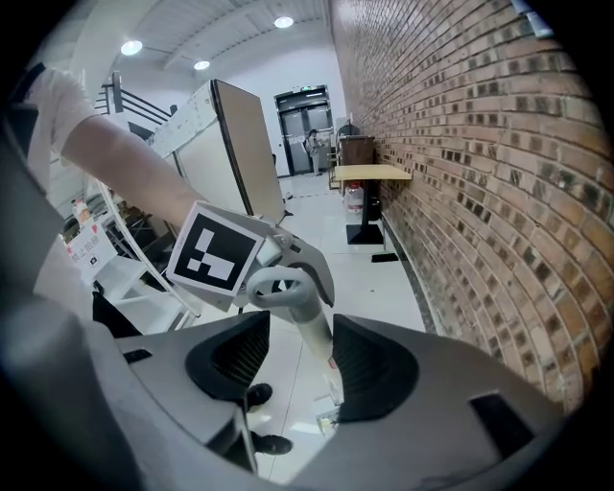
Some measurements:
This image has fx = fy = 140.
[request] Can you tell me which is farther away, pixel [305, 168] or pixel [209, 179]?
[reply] Pixel [305, 168]
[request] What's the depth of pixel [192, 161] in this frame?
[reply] 1.33 m
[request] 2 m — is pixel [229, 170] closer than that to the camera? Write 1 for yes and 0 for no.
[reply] 1
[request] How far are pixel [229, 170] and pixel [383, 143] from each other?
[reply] 1.74 m
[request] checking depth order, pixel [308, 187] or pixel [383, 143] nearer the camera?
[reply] Pixel [383, 143]
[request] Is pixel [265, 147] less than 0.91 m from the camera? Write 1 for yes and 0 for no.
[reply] 0
